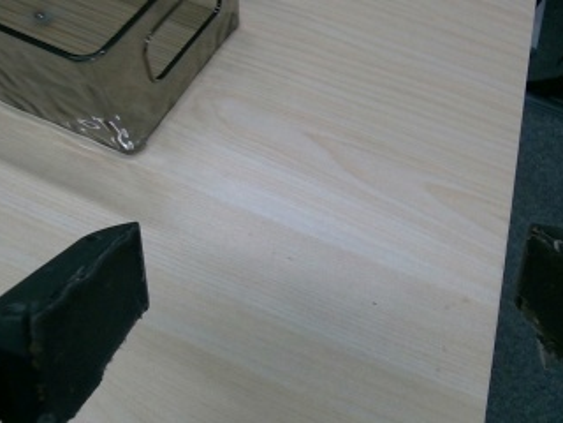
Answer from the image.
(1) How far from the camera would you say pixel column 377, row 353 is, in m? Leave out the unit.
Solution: 0.199
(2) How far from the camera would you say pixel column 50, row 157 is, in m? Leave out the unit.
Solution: 0.238
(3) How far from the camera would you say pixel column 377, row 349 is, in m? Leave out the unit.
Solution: 0.200
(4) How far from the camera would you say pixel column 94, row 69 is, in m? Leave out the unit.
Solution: 0.178
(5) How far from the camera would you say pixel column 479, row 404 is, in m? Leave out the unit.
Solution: 0.190
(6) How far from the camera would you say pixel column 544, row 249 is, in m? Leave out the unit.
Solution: 0.075
